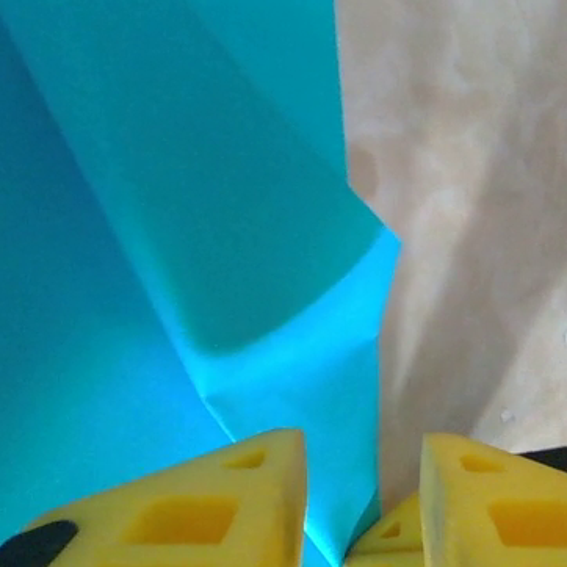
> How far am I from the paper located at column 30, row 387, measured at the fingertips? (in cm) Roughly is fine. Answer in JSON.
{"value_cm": 5}
